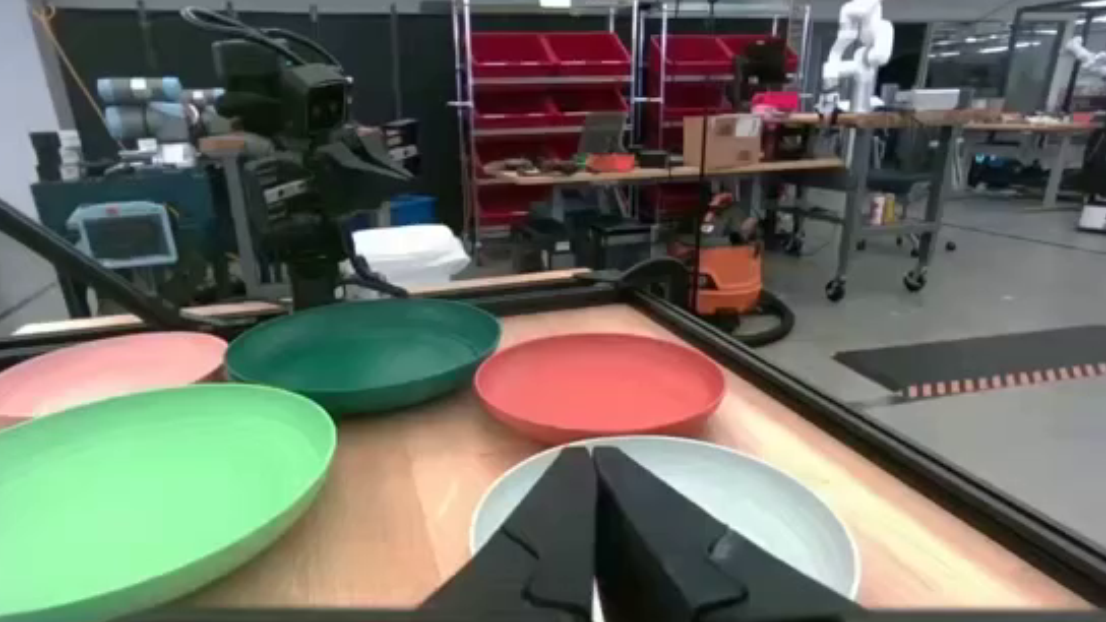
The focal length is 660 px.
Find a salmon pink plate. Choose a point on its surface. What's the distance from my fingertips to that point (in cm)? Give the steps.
Where the fingertips would meet: pixel (588, 472), depth ≈ 10.9 cm
Salmon pink plate: pixel (586, 385), depth ≈ 56.1 cm
Ahead = object depth - fingertip depth = 56.1 - 10.9 = 45.2 cm
Right of the fingertips ≈ 4.3 cm
Down from the fingertips ≈ 0.3 cm
Distance = sqrt(ahead^2 + right^2 + down^2) = sqrt(45.2^2 + 4.3^2 + 0.3^2) = 45.4 cm
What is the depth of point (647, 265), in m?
0.787
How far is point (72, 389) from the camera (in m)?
0.591
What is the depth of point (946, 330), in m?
3.009
